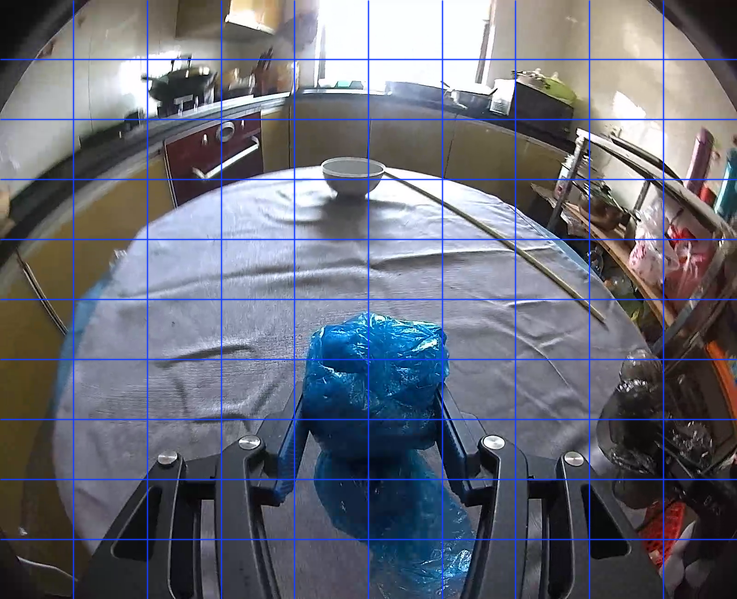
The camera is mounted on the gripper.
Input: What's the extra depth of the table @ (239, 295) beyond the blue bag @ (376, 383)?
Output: 0.198 meters
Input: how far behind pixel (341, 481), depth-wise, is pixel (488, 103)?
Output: 1.152 meters
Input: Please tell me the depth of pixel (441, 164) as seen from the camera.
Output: 1.312 meters
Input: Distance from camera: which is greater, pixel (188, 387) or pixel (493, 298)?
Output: Pixel (493, 298)
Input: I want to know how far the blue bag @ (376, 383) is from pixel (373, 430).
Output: 0.017 meters
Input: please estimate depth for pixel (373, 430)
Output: 0.094 meters
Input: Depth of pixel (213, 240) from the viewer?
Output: 0.372 meters
